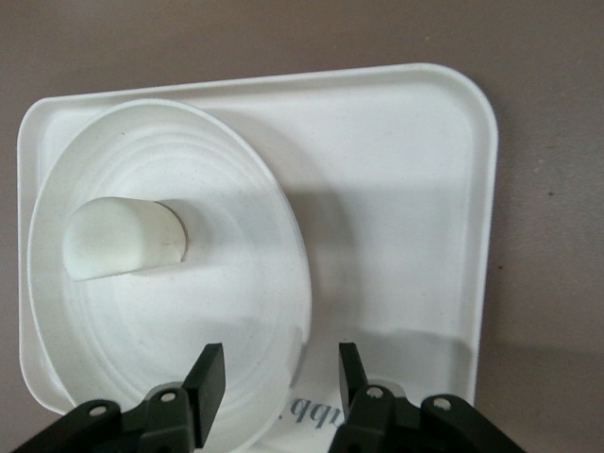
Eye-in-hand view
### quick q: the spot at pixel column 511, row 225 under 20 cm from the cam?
Yes

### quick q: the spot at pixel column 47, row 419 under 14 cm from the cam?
No

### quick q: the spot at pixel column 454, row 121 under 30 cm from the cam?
Yes

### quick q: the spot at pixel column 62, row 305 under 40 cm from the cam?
Yes

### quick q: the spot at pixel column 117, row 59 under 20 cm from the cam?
No

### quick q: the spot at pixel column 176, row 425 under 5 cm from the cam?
No

